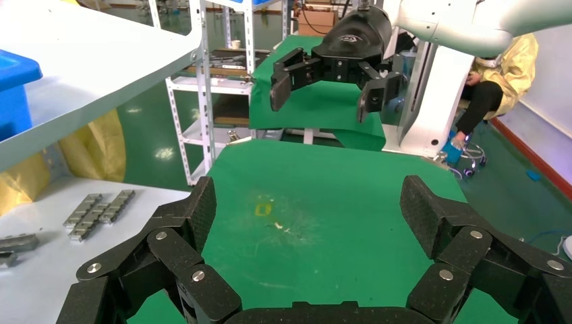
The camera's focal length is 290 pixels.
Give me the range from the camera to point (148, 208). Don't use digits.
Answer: seventy-four centimetres
